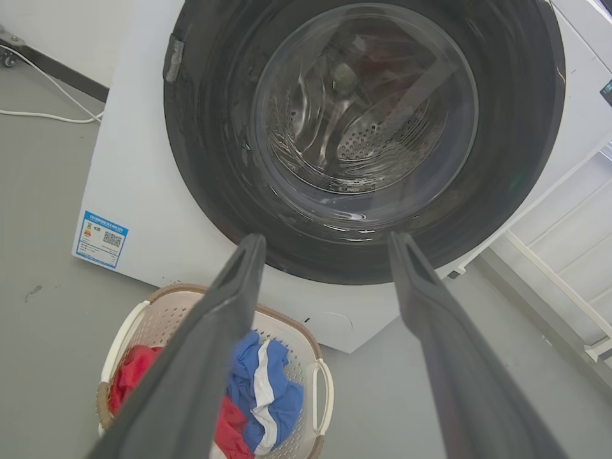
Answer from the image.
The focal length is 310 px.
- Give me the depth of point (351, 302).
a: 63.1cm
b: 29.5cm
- a
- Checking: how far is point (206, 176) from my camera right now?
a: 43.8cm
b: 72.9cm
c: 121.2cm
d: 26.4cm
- a
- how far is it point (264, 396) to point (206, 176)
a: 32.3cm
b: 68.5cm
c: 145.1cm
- a
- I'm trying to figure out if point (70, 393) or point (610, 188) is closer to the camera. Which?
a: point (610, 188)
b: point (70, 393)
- b
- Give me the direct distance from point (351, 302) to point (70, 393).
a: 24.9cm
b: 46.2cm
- b
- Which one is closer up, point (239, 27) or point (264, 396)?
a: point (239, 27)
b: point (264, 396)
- a
